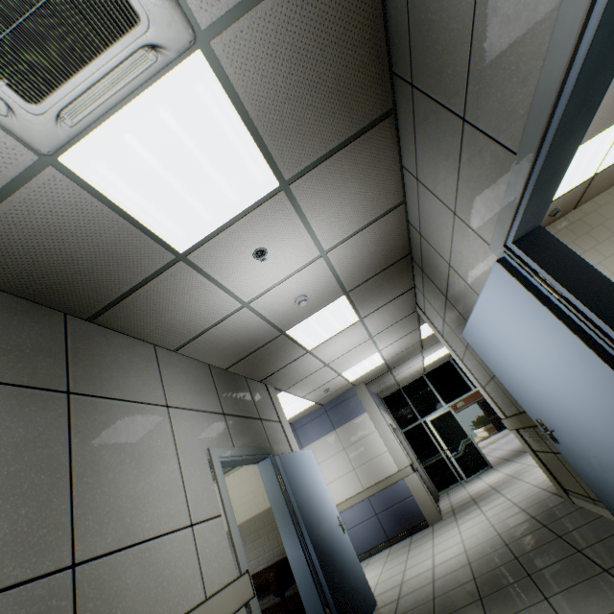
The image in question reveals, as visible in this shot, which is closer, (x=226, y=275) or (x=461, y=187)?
(x=461, y=187)

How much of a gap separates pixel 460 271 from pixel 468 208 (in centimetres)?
90

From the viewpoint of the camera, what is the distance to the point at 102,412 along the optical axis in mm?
2240

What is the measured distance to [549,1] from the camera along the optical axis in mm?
1019

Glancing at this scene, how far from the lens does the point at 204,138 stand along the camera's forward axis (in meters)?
1.87

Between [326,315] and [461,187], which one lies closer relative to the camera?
[461,187]

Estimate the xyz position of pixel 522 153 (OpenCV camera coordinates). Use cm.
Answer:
(101, -72, 144)

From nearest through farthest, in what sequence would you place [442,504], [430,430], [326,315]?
[326,315] → [442,504] → [430,430]

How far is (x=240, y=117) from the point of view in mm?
1878

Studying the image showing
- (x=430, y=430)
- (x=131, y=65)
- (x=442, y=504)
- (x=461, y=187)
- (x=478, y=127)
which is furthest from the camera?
(x=430, y=430)

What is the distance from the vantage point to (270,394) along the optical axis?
17.2 ft

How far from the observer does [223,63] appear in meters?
1.63

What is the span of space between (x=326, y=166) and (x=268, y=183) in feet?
1.61

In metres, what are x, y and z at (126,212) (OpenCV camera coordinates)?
(-1.19, -0.62, 2.03)

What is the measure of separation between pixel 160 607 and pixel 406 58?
143 inches

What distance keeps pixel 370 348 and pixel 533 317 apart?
437cm

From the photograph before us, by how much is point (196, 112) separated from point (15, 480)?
7.16ft

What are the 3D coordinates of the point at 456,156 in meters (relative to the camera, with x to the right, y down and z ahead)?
(0.96, -0.96, 1.97)

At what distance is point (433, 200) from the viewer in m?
2.60

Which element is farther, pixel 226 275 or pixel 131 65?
pixel 226 275

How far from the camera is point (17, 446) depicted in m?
1.67

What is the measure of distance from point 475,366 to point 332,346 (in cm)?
219

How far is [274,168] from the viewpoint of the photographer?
88.2 inches
